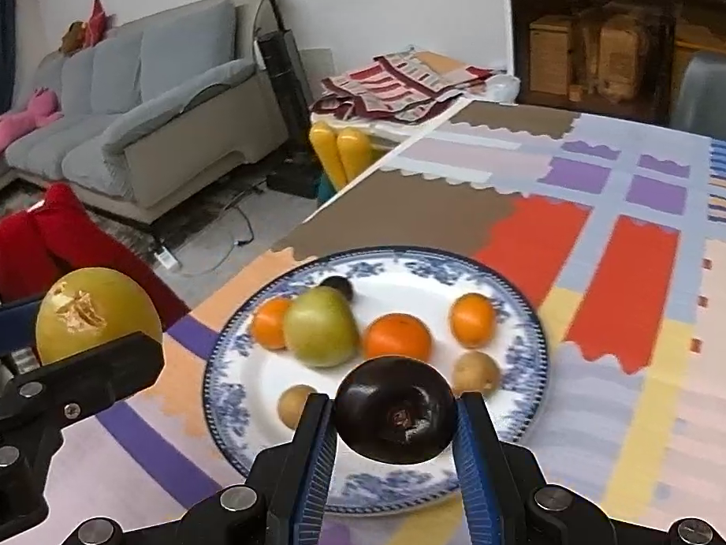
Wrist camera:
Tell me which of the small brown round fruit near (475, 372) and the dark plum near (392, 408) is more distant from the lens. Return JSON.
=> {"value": "small brown round fruit"}
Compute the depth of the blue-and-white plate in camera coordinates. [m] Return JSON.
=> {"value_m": 0.361}
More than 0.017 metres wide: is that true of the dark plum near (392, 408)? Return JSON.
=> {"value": true}
